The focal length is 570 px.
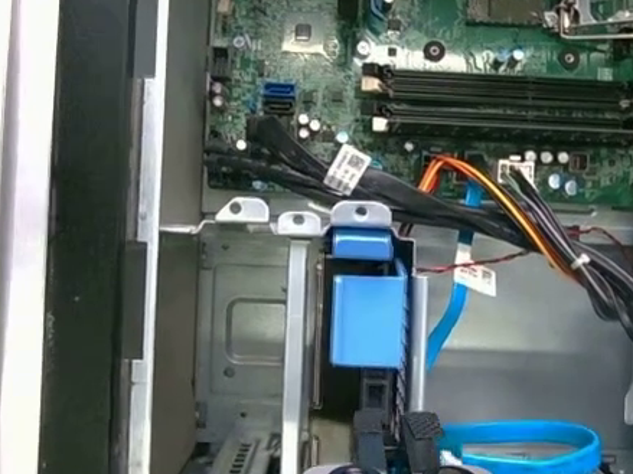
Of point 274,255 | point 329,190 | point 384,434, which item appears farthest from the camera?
point 274,255

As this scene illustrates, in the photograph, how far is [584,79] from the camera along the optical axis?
0.295 metres

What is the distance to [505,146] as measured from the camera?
296mm

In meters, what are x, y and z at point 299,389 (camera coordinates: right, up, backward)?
(-0.005, -0.045, -0.170)

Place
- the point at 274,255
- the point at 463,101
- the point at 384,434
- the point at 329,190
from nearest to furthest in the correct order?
the point at 384,434
the point at 329,190
the point at 463,101
the point at 274,255

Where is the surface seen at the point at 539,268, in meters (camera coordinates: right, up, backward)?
(0.129, -0.018, -0.322)

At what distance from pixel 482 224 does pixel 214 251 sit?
149 millimetres

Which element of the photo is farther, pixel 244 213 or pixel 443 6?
pixel 443 6

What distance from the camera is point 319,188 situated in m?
0.248

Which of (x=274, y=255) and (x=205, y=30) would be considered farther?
(x=274, y=255)

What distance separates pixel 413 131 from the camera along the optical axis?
29.2 centimetres

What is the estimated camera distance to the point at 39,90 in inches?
13.01

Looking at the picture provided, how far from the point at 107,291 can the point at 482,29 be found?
244 mm

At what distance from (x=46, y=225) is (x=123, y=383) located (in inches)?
1.82

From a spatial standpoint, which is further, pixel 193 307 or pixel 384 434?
pixel 193 307

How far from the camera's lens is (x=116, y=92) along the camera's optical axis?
0.495 ft

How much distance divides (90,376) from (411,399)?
0.092 meters

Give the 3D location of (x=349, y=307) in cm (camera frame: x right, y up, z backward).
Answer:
(1.0, -2.0, -16.5)

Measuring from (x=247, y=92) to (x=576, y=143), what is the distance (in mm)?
179

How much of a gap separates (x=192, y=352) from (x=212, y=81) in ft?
0.471

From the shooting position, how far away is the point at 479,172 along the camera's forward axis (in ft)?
0.859

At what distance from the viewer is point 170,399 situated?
0.262m

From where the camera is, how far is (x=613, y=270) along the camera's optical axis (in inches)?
9.69
